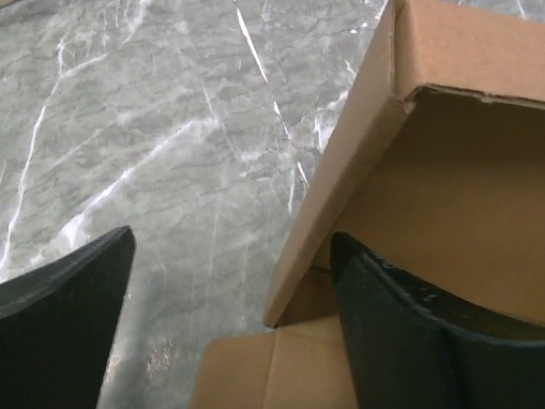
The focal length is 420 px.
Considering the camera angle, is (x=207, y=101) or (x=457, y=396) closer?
(x=457, y=396)

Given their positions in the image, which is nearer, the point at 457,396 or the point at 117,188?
the point at 457,396

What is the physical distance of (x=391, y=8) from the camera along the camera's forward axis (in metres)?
0.081

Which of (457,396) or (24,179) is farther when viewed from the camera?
(24,179)

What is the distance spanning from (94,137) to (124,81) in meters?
0.039

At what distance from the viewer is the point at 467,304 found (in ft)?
0.290

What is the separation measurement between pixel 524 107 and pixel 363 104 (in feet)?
0.090

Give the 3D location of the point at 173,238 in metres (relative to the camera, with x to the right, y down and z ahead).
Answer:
(-0.045, 0.015, 0.189)

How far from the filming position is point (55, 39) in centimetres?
23.0

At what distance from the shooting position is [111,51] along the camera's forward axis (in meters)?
0.231

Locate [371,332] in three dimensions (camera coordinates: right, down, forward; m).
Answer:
(0.023, 0.030, 0.102)

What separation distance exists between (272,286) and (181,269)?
0.042 metres

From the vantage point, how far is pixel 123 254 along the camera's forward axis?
0.135 meters

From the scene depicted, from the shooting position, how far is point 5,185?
0.187 metres

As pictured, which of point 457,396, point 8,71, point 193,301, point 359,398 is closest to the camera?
point 457,396

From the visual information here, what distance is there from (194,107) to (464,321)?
0.181 meters

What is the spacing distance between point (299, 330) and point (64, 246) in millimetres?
108

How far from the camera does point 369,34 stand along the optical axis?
0.879ft

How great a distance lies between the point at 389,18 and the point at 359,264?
0.061 meters

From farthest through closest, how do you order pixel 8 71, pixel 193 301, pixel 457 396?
pixel 8 71 > pixel 193 301 > pixel 457 396

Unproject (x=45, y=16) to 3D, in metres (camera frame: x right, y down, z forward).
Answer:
(-0.135, -0.112, 0.236)

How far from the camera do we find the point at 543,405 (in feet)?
0.161

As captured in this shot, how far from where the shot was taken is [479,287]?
166 millimetres
